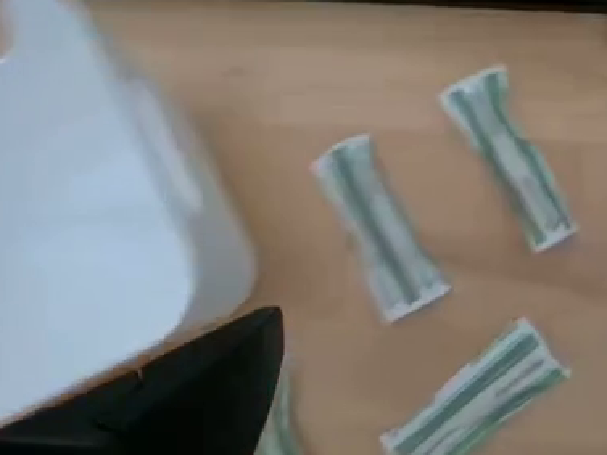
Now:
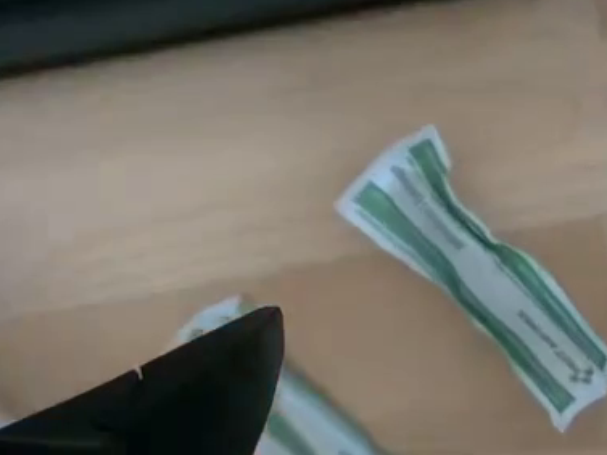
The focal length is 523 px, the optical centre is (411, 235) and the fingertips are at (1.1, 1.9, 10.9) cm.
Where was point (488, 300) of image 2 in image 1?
[509, 167]
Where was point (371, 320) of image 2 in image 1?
[438, 167]
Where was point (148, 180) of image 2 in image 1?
[338, 64]
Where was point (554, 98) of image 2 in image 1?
[572, 73]
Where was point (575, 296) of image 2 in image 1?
[560, 182]
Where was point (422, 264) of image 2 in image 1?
[476, 140]
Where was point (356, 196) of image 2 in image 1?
[450, 94]
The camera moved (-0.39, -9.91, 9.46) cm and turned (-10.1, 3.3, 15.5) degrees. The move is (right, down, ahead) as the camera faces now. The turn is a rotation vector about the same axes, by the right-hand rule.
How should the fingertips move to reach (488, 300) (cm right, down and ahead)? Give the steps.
Match in image 1: (509, 167)
Lens distortion: small
Without the rotation = (509, 167) rotated by (10.1, -3.3, -15.5) degrees = (447, 51)
Disparity in y = 51 - 300 = -249 px
Pixels from centre = 51 - 235 = -184 px
Depth = (focal length * move down - pixels from centre * move ahead) / disparity = (523 * (-9.91) - (-184) * 9.46) / (-249) = (-5182.93 - (-1740.64)) / (-249) = -3442.29 / (-249) = 13.8 cm
Right of the camera = (x - centre x) * depth / focal length = (488 - 411) * 13.8 / 523 = 2.0 cm
Down from the camera = (y - centre y) * depth / focal length = (300 - 235) * 13.8 / 523 = 1.7 cm
From the fingertips = (right, down, depth) - fingertips = (2.0, 1.7, 13.8) - (1.1, 1.9, 10.9) = (0.9, -0.2, 2.9) cm
Between the fingers? no
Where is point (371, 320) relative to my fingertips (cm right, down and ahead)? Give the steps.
Match in image 1: (438, 167)
Lens distortion: small
Without the rotation = (438, 167) rotated by (10.1, -3.3, -15.5) degrees = (376, 70)
Disparity in y = 70 - 320 = -250 px
Pixels from centre = 70 - 235 = -165 px
Depth = (focal length * move down - pixels from centre * move ahead) / disparity = (523 * (-9.91) - (-165) * 9.46) / (-250) = (-5182.93 - (-1560.9)) / (-250) = -3622.03 / (-250) = 14.5 cm
Right of the camera = (x - centre x) * depth / focal length = (371 - 411) * 14.5 / 523 = -1.1 cm
Down from the camera = (y - centre y) * depth / focal length = (320 - 235) * 14.5 / 523 = 2.4 cm
From the fingertips = (right, down, depth) - fingertips = (-1.1, 2.4, 14.5) - (1.1, 1.9, 10.9) = (-2.2, 0.5, 3.6) cm
Between the fingers? no
